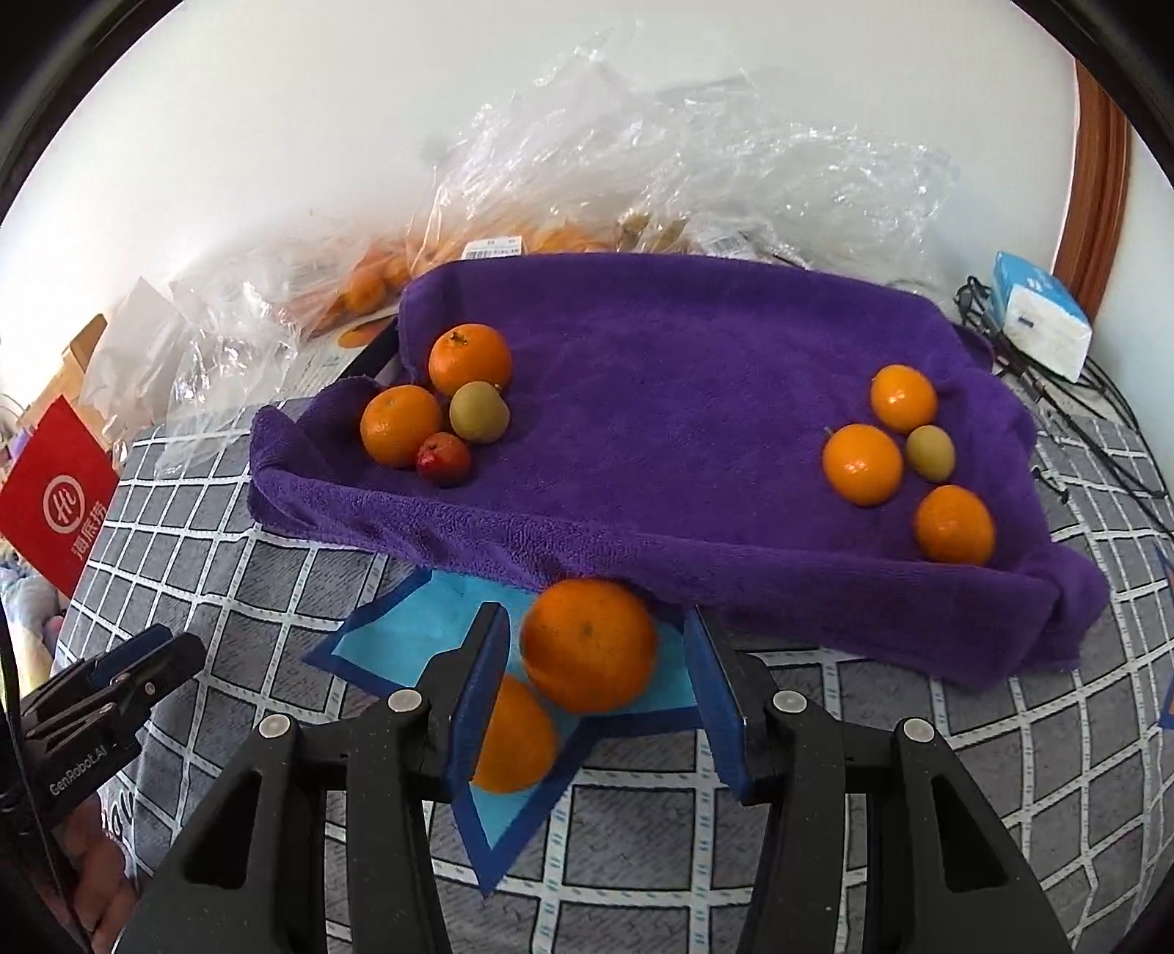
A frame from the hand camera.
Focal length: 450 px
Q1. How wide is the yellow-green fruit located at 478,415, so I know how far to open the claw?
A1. 2.5 cm

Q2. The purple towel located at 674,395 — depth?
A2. 20.9 cm

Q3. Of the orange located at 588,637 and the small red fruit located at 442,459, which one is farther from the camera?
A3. the small red fruit

